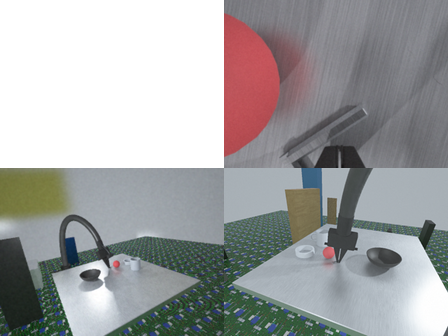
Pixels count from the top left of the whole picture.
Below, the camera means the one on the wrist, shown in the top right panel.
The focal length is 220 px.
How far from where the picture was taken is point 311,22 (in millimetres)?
106

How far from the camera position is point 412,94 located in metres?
0.10

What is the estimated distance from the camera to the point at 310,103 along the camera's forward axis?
0.11 metres

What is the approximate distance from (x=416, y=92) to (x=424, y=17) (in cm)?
3.4

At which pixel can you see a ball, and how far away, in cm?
[233, 85], 6.5 cm

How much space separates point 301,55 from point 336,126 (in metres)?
0.04

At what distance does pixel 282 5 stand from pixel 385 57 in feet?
0.18

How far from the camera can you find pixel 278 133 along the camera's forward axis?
0.11 metres

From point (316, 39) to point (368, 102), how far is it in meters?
0.04

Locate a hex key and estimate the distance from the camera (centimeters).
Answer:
(319, 141), 10.4 centimeters

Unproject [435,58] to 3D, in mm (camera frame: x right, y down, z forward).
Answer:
(45, -11, 101)

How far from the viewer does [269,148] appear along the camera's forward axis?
114 mm

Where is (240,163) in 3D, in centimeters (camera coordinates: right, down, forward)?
(-5.0, 4.2, 11.7)

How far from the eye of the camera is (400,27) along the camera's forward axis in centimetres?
10.1

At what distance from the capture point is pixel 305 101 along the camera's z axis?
11.0cm

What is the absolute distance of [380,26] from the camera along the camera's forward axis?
102 millimetres
